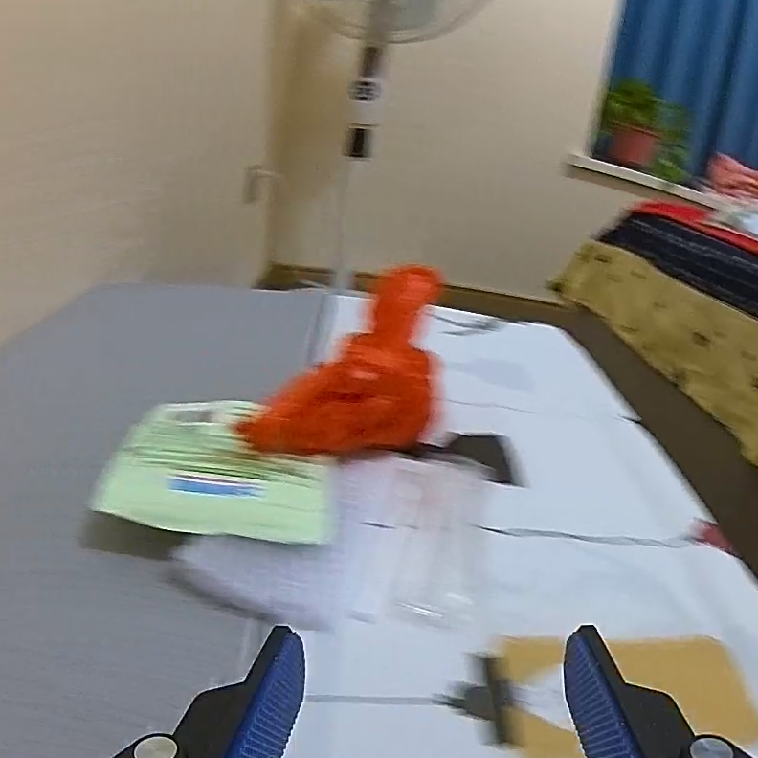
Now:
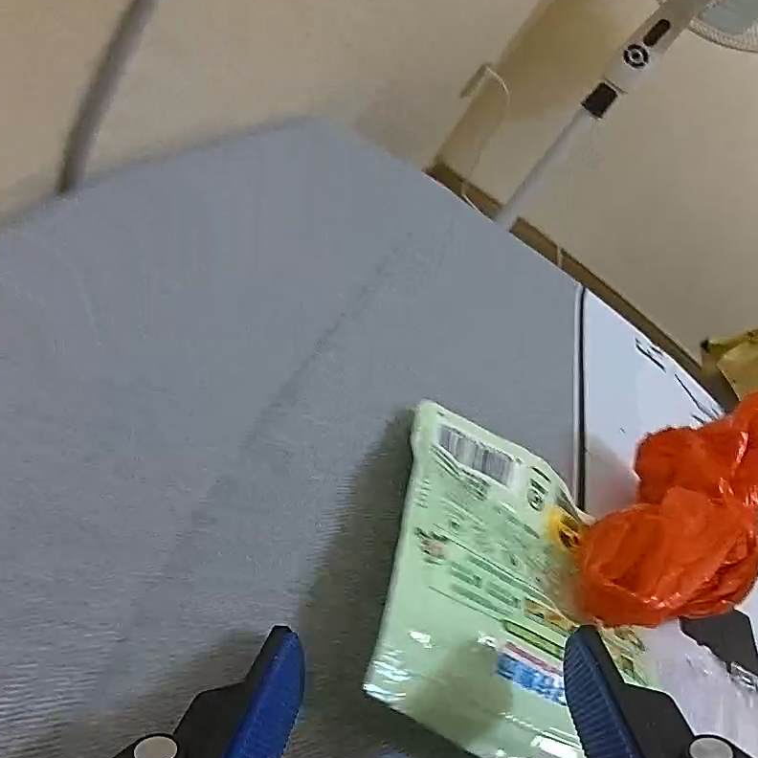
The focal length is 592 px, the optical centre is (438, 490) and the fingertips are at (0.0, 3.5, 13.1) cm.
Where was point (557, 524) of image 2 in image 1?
[238, 423]
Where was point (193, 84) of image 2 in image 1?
out of view
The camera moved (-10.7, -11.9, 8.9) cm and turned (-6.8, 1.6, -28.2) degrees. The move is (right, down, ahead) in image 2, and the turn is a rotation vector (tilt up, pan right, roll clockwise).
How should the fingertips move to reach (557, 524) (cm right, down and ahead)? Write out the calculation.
Match in image 1: (238, 423)
Lens distortion: small
Without the rotation = (238, 423) rotated by (6.8, -1.6, 28.2) degrees = (289, 257)
Parallax in x = 289 - 557 = -268 px
Pixels from centre = 289 - 438 = -149 px
Depth = (focal length * move right - pixels from centre * move ahead) / parallax = (592 * (-10.7) - (-149) * 8.9) / (-268) = (-6334.4 - (-1326.1)) / (-268) = -5008.3 / (-268) = 18.7 cm
Right of the camera = (x - centre x) * depth / focal length = (557 - 438) * 18.7 / 592 = 3.8 cm
Down from the camera = (y - centre y) * depth / focal length = (524 - 490) * 18.7 / 592 = 1.1 cm
From the fingertips = (right, down, depth) - fingertips = (3.8, 1.1, 18.7) - (0.0, 3.5, 13.1) = (3.8, -2.4, 5.6) cm
Would the fingertips close on that exact spot? no
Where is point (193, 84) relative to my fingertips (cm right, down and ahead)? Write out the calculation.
Match in image 1: out of view, so can't triangulate
Depth by eye ≈ 19.6 cm
Right of the camera ≈ -10.6 cm
Down from the camera ≈ -17.6 cm
From the fingertips = (right, down, depth) - fingertips = (-10.6, -17.6, 19.6) - (0.0, 3.5, 13.1) = (-10.6, -21.1, 6.5) cm
Would the fingertips close on that exact spot? no
